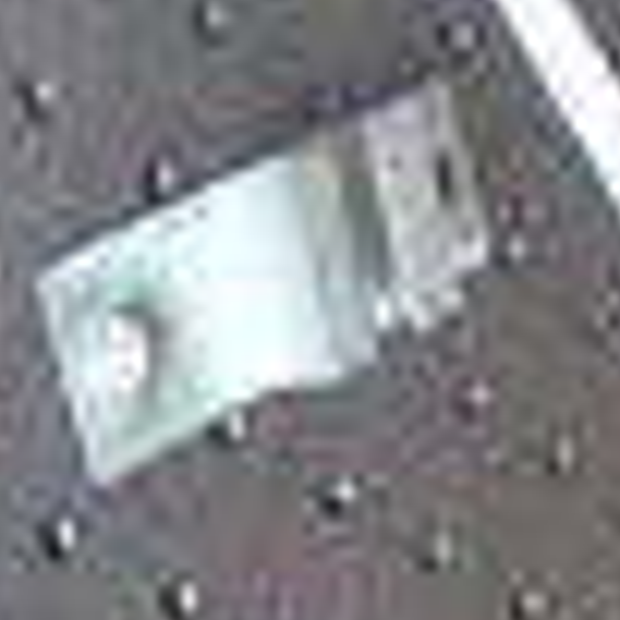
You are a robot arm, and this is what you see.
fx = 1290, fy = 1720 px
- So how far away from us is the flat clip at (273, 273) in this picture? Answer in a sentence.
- It's roughly 0.223 metres from the lens.
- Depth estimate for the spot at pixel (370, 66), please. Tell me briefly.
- 0.253 metres or so.
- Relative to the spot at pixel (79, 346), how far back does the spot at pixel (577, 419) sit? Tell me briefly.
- Around 0.057 metres, I think.
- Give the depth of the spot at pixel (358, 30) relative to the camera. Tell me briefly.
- Approximately 0.252 metres.
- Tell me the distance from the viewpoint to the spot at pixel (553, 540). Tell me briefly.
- About 0.271 metres.
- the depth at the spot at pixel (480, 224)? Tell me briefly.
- Roughly 0.257 metres.
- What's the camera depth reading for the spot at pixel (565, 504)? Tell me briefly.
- Looks like 0.273 metres.
